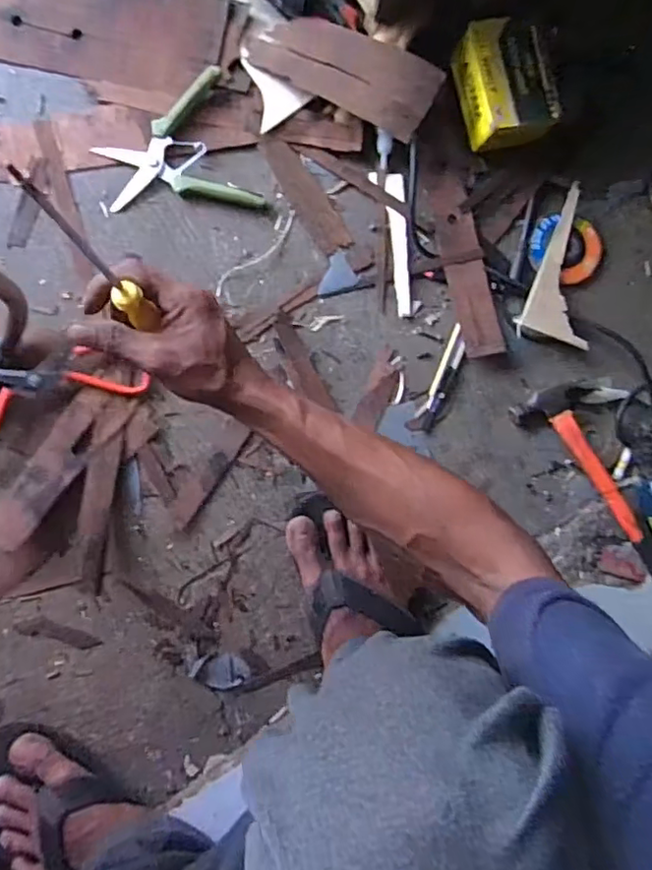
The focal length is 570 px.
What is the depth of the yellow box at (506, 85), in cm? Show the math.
Edges: (488, 19), (520, 146)
True size parallel to the image plane ≈ 14.2 cm
Size in pixels = √((520 − 488)² + (146 − 19)²) = 131 px
Depth = focal length × true size ÷ size in pixels = 570 × 14.2 ÷ 131 = 61.8 cm
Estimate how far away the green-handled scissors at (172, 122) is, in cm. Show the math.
Edges: (108, 209), (271, 209)
True size parallel to the image plane ≈ 17.3 cm
Size in pixels = 271 − 108 = 163 px
Depth = focal length × true size ÷ size in pixels = 570 × 17.3 ÷ 163 = 60.5 cm
